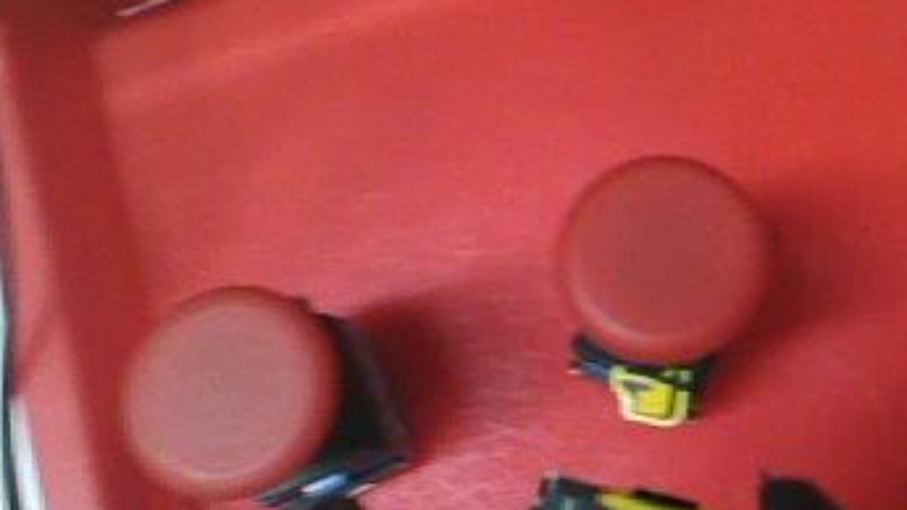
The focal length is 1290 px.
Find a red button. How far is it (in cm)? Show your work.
Position in the image: (235, 385)
Opposite edges: (124, 393), (340, 393)
Span in the image = 340 − 124 = 216 px
True span ≈ 3.8 cm
Distance from the camera = focal length × true span / span in the image = 1290 × 3.8 / 216 = 22.7 cm
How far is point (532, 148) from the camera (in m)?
0.313
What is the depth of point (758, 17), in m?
0.316
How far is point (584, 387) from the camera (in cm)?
29.6
